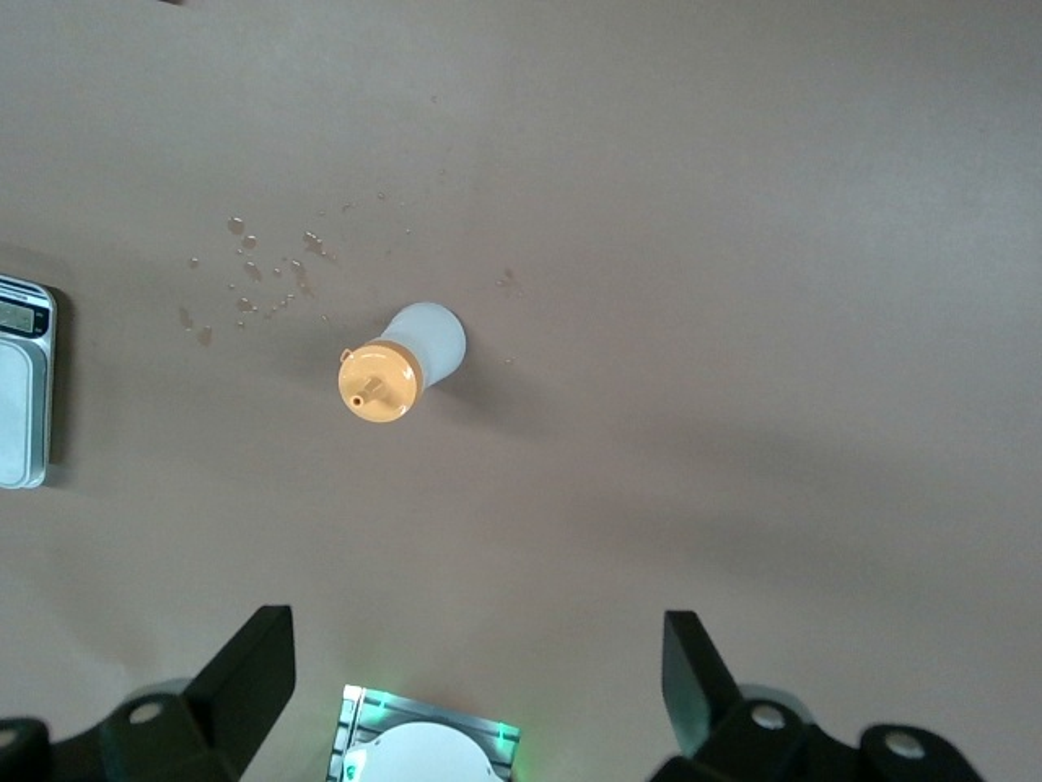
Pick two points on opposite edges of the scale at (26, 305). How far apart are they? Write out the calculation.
True size ~ 19.3 cm
Opposite edges: (28, 282), (28, 486)
Size in pixels = 486 - 282 = 204 px
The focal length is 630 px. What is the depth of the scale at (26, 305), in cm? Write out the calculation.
Distance = focal length * true size / size in pixels = 630 * 19.3 / 204 = 59.6 cm
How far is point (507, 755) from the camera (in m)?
0.69
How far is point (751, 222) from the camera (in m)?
0.53
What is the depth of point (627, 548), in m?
0.61
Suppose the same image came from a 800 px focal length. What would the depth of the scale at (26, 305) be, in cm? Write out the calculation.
Distance = focal length * true size / size in pixels = 800 * 19.3 / 204 = 75.7 cm
